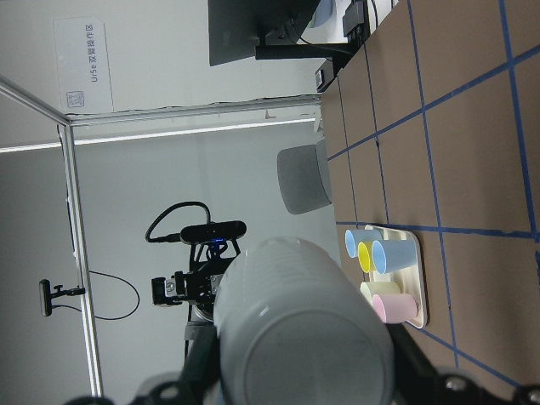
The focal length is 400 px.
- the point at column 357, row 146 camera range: 116.4 centimetres
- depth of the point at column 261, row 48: 119.8 centimetres
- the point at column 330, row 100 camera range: 136.1 centimetres
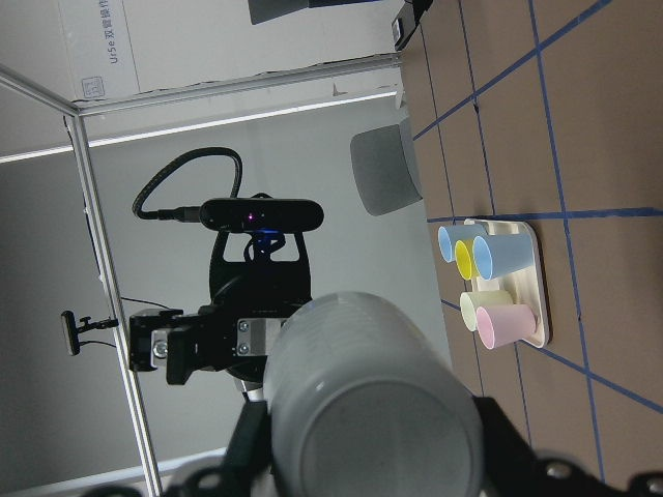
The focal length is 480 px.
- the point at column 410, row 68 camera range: 128.7 centimetres
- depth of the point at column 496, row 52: 80.3 centimetres
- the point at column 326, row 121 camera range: 250.2 centimetres
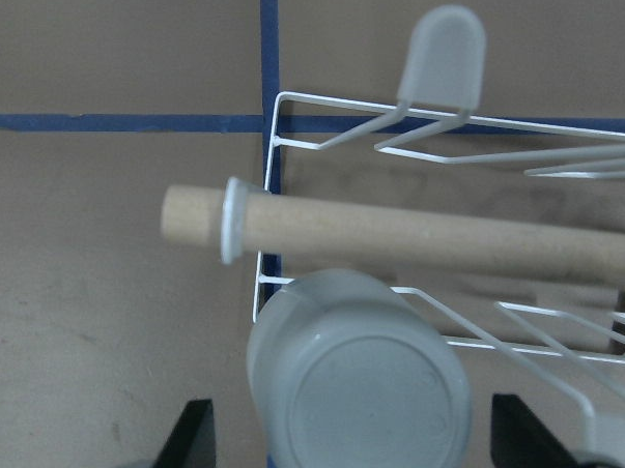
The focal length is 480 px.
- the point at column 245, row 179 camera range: 27.7 centimetres
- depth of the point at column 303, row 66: 27.5 centimetres
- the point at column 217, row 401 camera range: 28.3 centimetres
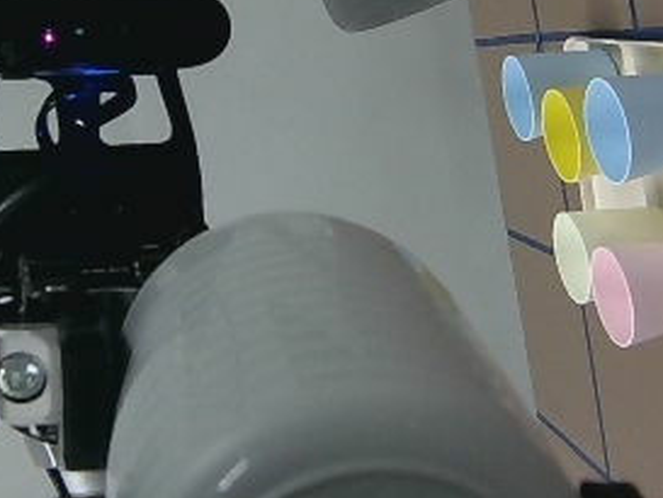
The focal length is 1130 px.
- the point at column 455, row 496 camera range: 12.2 centimetres
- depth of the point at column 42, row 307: 21.2 centimetres
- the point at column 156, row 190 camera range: 29.9 centimetres
